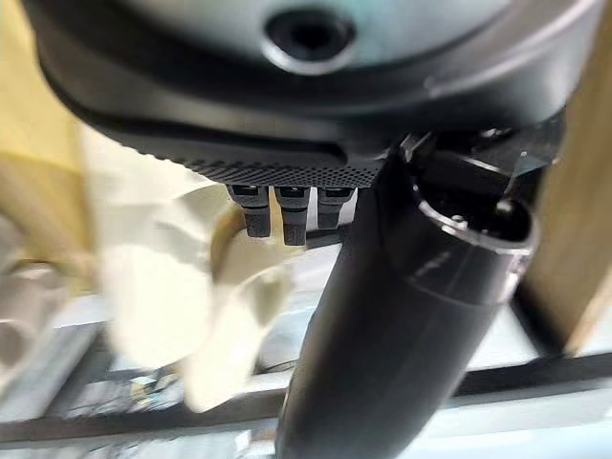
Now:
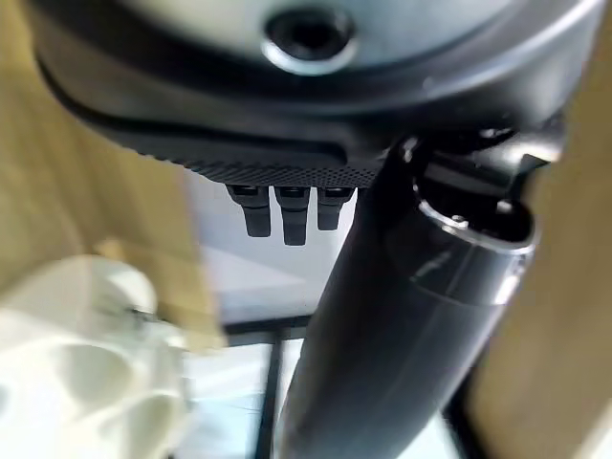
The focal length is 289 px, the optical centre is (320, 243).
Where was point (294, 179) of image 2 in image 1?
on the gripper
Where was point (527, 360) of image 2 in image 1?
[556, 202]
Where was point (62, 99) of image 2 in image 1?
on the gripper
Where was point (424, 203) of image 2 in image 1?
on the gripper
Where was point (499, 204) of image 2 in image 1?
on the gripper
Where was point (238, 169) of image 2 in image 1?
on the gripper
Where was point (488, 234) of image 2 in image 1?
on the gripper
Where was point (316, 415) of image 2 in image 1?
on the gripper
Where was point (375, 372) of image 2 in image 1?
on the gripper
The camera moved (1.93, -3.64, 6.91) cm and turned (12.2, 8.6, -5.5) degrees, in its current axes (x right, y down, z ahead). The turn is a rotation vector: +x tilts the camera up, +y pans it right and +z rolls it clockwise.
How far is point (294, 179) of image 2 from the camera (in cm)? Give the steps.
Match in image 1: it moves with the camera, so can't triangulate
Estimated depth ≈ 7.8 cm
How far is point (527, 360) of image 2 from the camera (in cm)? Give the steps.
Match in image 1: (556, 202)
Lens distortion: small
Without the rotation = (556, 202) rotated by (-12.2, -8.6, 5.5) degrees = (491, 283)
Parallax in y = 283 - 360 = -77 px
Pixels from centre = 283 - 243 = 40 px
Depth = (focal length · move down - pixels from centre · move ahead) / parallax = (289 · (-3.64) - 40 · 6.91) / (-77) = (-1051.96 - 276.4) / (-77) = -1328.36 / (-77) = 17.3 cm
